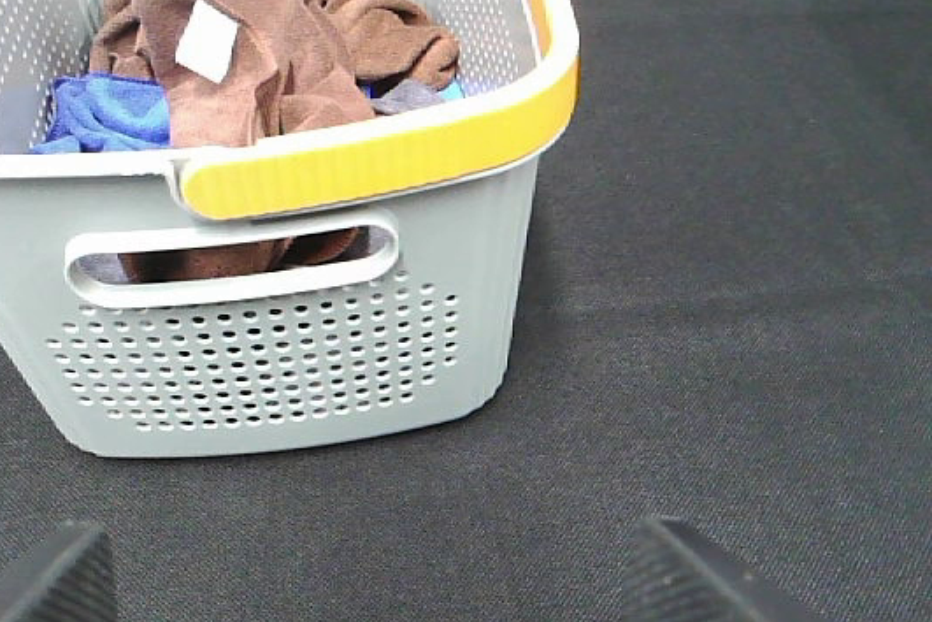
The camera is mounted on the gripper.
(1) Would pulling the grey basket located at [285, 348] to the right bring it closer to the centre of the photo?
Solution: yes
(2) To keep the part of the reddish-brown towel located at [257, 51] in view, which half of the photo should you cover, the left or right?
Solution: right
